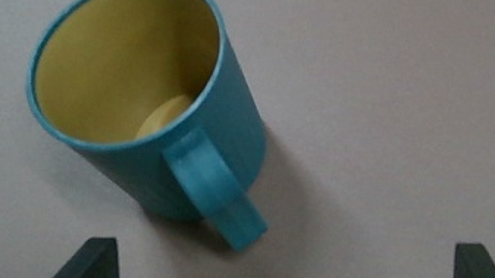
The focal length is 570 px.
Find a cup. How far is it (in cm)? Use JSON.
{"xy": [137, 84], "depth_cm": 29.6}
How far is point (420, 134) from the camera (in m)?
0.295
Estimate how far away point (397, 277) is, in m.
0.258
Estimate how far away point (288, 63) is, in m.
0.329
